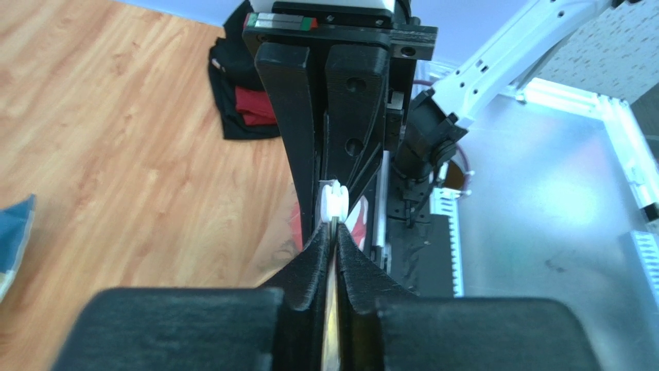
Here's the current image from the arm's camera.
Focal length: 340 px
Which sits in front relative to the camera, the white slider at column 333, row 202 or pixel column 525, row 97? white slider at column 333, row 202
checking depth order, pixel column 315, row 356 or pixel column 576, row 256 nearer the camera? pixel column 315, row 356
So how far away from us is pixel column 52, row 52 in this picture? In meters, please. 0.546
